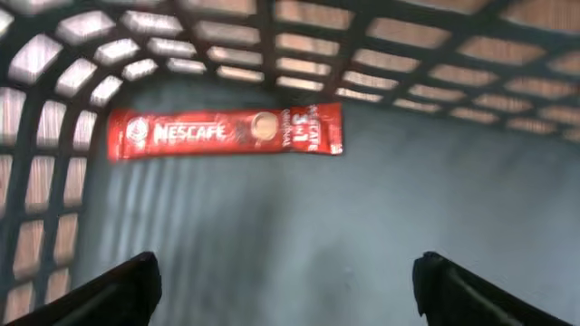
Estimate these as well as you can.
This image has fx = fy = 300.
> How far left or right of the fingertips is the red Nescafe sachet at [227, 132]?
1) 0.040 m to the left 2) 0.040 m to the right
1
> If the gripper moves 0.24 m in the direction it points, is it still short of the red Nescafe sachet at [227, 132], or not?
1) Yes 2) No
2
